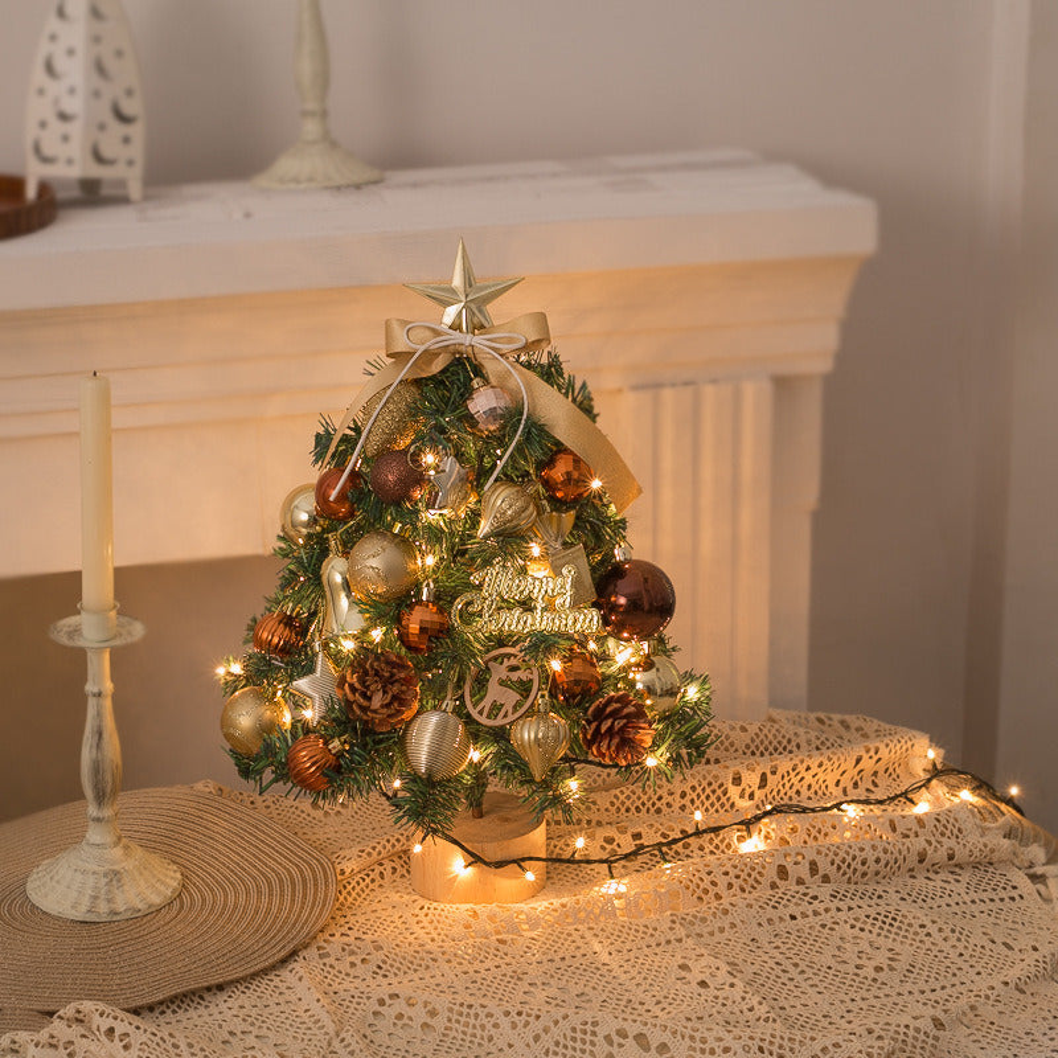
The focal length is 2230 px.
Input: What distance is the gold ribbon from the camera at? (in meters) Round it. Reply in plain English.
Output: That's 1.4 m.
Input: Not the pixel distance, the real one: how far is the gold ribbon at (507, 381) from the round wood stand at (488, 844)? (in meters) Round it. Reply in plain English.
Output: Roughly 0.3 m.
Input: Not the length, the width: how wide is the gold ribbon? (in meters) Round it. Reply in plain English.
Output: It measures about 0.2 m.
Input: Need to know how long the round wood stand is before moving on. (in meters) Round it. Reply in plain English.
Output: About 0.1 m, I think.
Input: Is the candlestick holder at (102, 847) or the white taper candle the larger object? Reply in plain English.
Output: The candlestick holder, in real size.
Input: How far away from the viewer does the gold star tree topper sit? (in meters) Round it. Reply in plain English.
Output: 1.5 m or so.
